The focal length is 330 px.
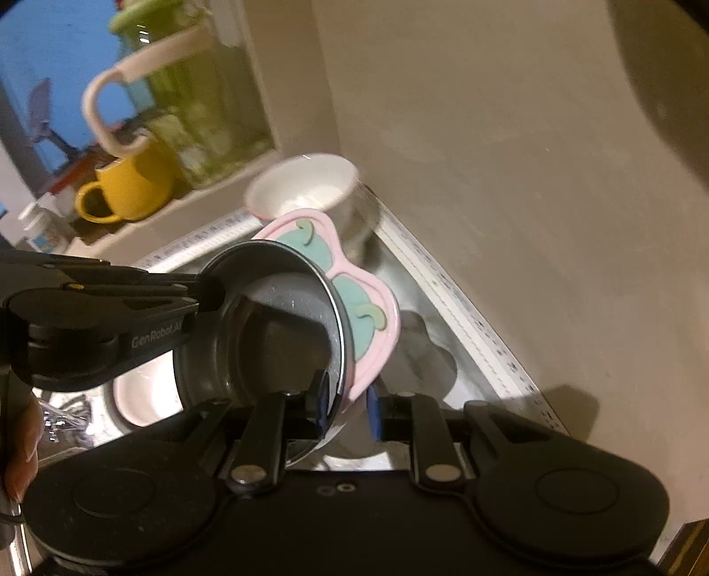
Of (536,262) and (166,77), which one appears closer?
(536,262)

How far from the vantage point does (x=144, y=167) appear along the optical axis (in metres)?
0.295

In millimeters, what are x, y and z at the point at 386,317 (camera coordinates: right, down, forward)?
(16, 7, 136)

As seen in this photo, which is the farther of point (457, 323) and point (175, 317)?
point (457, 323)

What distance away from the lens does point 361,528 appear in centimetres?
4.4

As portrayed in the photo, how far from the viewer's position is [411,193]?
10.83 inches

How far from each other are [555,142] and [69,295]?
0.658 ft

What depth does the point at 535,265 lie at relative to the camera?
0.164 metres

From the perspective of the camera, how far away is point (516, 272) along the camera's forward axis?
0.185m

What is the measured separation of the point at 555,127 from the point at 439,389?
0.801ft

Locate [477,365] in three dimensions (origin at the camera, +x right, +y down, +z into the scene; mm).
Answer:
(106, 53, 251)

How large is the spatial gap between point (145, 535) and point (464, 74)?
21.1 cm

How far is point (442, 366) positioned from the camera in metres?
0.306

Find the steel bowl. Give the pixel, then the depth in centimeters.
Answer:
[275,319], 18.1 centimeters

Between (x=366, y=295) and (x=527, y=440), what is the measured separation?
9.1 centimetres

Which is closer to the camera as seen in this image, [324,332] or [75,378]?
[75,378]

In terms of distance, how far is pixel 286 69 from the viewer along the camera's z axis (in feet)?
0.921

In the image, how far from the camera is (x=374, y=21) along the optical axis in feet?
0.578
